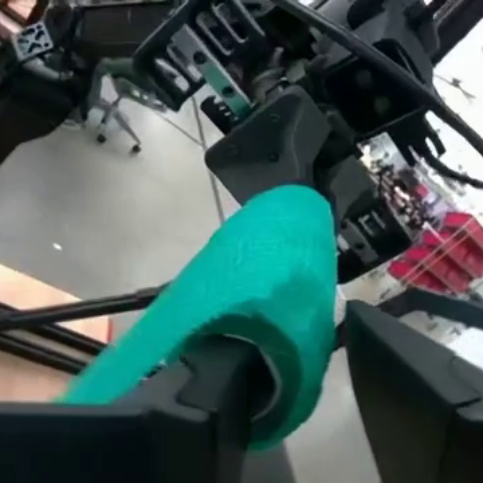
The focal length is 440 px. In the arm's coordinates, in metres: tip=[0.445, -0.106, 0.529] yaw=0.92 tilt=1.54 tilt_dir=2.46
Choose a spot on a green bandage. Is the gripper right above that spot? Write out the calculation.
Green bandage: at (252, 289)
Spot straight below the gripper: below the image
Offset right in the image ≈ -0.018 m
Offset up in the image ≈ -0.014 m (as if seen from straight overhead; perspective puts the point's pixel above the landing spot)
Image right, in the arm's axes = (cos(yaw), sin(yaw)) = (cos(0.92), sin(0.92)) = (0.606, 0.796)
Image up, in the arm's axes = (-sin(yaw), cos(yaw)) = (-0.796, 0.606)
Move = offset right × image right + offset up × image up = -0.018 × (0.606, 0.796) + (-0.014) × (-0.796, 0.606) = (0.000, -0.023) m
New position = tip + move = (0.445, -0.106) + (0.000, -0.023) = (0.445, -0.129) m
Length of the move = √(0.000² + (-0.023)²) = 0.023 m
Lined up (within 0.02 m)? 0.023 ≥ 0.02, so no
